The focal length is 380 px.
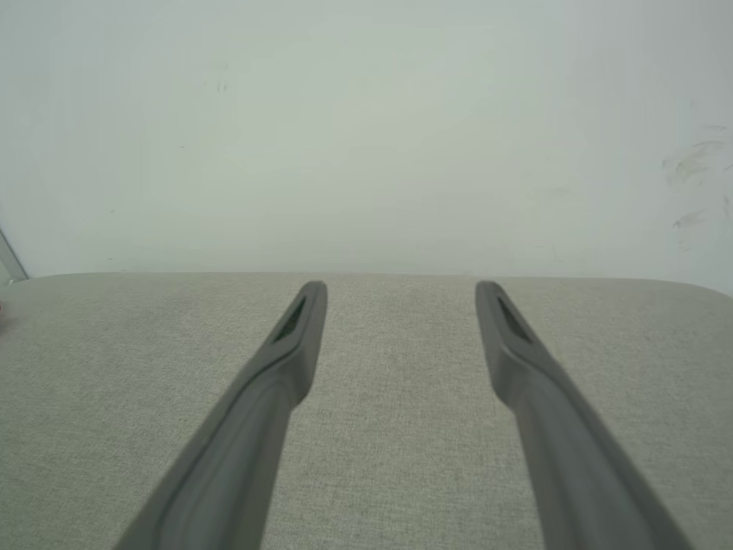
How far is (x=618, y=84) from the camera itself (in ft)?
1.610

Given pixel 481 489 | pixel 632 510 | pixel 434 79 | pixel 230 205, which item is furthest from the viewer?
pixel 230 205

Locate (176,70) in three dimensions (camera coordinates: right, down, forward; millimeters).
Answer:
(-310, -335, 618)

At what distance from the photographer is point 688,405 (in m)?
0.272

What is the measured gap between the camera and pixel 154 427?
307 mm

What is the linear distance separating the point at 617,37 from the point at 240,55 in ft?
1.805

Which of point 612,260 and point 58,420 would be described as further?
point 612,260

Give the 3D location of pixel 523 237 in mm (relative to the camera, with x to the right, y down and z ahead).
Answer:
(270, -66, 622)

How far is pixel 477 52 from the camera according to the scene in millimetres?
513

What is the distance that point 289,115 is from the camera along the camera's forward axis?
61.3cm

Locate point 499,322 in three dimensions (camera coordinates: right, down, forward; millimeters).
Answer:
(31, 11, 86)

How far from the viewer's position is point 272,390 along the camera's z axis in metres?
0.077

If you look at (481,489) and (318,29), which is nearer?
(481,489)

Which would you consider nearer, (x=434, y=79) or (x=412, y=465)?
(x=412, y=465)

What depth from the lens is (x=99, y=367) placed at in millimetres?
381

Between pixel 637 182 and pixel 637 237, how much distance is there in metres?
0.095

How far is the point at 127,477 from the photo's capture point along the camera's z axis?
0.272 m

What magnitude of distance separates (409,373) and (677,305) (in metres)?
0.331

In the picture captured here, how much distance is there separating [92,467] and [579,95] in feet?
2.254

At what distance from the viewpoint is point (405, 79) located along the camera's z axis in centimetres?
54.9

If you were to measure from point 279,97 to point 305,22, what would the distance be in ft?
0.380

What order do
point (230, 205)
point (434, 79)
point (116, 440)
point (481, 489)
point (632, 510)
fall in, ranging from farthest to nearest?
point (230, 205)
point (434, 79)
point (116, 440)
point (481, 489)
point (632, 510)

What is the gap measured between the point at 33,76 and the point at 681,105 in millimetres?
1073
